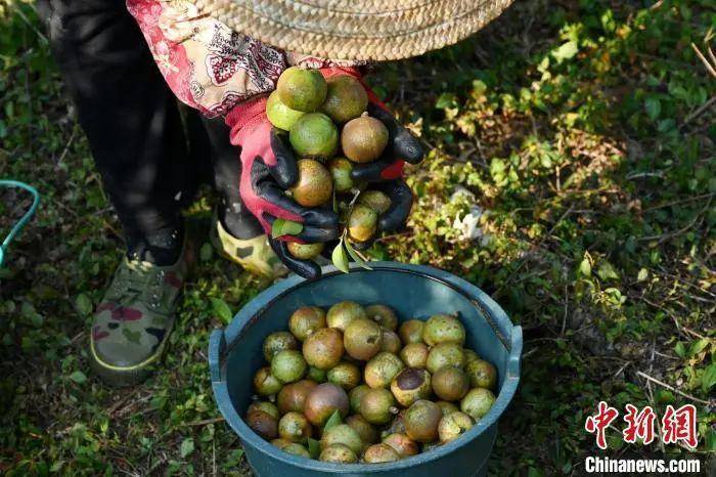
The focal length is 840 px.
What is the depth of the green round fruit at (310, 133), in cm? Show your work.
Opposite edges: (288, 136), (339, 136)
Actual size: about 14.5 cm
Apparent size = 339 - 288 = 51 px
Distance = focal length * actual size / apparent size = 840 * 14.5 / 51 = 238.8 cm
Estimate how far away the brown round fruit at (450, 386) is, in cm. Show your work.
Opposite edges: (431, 384), (469, 384)
Actual size: about 11.9 cm
Apparent size = 469 - 431 = 38 px
Distance = focal length * actual size / apparent size = 840 * 11.9 / 38 = 263.1 cm
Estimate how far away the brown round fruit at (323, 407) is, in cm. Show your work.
Opposite edges: (303, 404), (349, 404)
Actual size: about 14.3 cm
Apparent size = 349 - 303 = 46 px
Distance = focal length * actual size / apparent size = 840 * 14.3 / 46 = 261.1 cm
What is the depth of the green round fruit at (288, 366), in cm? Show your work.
Opposite edges: (270, 366), (307, 366)
Actual size: about 12.2 cm
Apparent size = 307 - 270 = 37 px
Distance = focal length * actual size / apparent size = 840 * 12.2 / 37 = 277.0 cm
